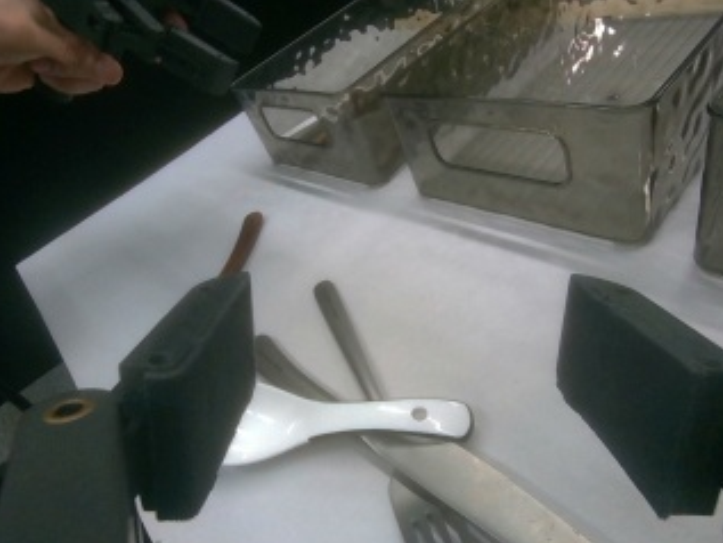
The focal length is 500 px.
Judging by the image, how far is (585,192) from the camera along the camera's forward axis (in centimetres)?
23.6

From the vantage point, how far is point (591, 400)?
9.3 centimetres

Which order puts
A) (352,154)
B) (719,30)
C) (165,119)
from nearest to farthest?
1. (719,30)
2. (352,154)
3. (165,119)

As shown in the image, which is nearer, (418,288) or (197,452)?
(197,452)

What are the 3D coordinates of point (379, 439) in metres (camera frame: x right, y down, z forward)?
(0.008, 0.069, 0.205)

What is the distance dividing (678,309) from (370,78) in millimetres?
223

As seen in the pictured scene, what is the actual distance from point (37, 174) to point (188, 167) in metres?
0.753

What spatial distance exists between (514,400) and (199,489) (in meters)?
0.161

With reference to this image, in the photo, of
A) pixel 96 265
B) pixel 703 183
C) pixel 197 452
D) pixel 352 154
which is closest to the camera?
pixel 197 452

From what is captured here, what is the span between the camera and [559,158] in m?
0.306

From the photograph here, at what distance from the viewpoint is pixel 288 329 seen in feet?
0.949

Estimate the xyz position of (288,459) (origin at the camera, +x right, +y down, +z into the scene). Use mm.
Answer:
(-33, 86, 225)

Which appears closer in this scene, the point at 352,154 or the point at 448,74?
the point at 448,74

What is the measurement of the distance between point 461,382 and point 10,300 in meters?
1.283

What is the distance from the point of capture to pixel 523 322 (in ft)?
0.767

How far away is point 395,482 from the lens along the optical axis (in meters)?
0.197

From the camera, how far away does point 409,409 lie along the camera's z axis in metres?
0.202

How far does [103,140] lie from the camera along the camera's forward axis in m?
1.093

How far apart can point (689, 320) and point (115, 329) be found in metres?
0.348

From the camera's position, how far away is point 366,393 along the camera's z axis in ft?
0.768

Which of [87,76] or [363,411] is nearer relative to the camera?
[363,411]

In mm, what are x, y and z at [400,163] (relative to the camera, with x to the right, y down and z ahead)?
(29, -80, 367)

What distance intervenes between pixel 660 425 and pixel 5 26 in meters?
0.384
